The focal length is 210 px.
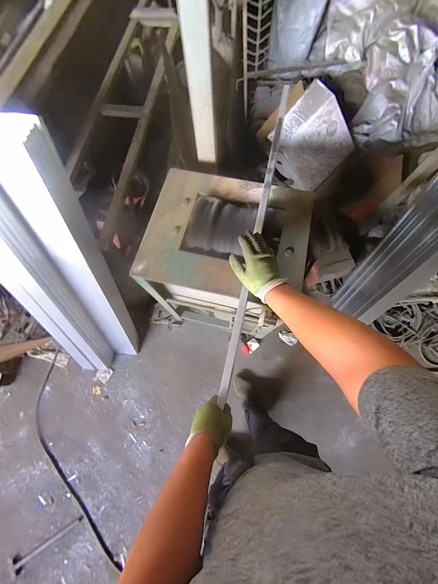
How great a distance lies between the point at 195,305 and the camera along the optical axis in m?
1.083

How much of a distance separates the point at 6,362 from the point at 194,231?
1446 mm

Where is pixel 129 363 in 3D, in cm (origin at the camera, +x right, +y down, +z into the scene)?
(-55.1, 44.1, 131.6)

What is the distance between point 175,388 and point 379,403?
3.963ft

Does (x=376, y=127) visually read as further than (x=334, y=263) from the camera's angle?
Yes

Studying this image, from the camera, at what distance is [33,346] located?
134.7 centimetres

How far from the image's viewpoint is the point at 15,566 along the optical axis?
3.318 feet

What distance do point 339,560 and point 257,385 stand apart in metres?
1.110

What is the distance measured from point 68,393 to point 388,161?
7.350 ft

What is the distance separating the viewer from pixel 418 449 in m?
0.206

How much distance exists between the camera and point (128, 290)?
1.237m

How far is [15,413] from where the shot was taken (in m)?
1.188

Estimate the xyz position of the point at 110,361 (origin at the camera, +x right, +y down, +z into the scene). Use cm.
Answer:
(-65.2, 42.1, 128.8)

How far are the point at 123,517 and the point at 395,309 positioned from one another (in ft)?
6.198

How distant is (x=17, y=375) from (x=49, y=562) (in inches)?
36.15

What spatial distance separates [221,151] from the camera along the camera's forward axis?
1.586 meters

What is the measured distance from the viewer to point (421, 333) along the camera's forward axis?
128.6 centimetres

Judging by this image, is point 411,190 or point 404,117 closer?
point 411,190

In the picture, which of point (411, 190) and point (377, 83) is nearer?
point (411, 190)

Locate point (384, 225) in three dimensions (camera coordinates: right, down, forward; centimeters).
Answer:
(95.2, -38.2, 123.2)

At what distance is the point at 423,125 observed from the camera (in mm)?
1317
